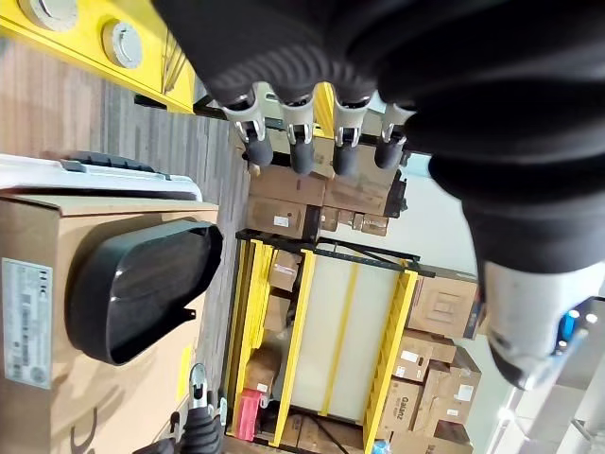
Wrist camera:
(1) What is the distance between the camera and the spot at column 459, row 311, in mm? Number only.
Solution: 1996
(2) What is the distance between the camera and the spot at column 163, row 17, in mm? Number only.
Solution: 75
(3) What is the distance between the camera and the spot at column 105, row 313, in mm? Number only.
Solution: 263
(4) What is the distance between the camera and the spot at column 195, row 126, in mm? Number only.
Solution: 1310
(5) What is the distance between the camera and the spot at column 75, row 95, in mm? Number only.
Solution: 798
(6) What is the distance between the camera and the spot at column 341, row 34, in mm? Number only.
Solution: 67
(7) How much is the distance from the spot at column 75, row 95 to the spot at column 163, row 17, in mm? Number only.
Solution: 999
(8) Compute the depth of the spot at column 92, row 183 in camera coordinates. (Unit: mm) Number only.
Solution: 313
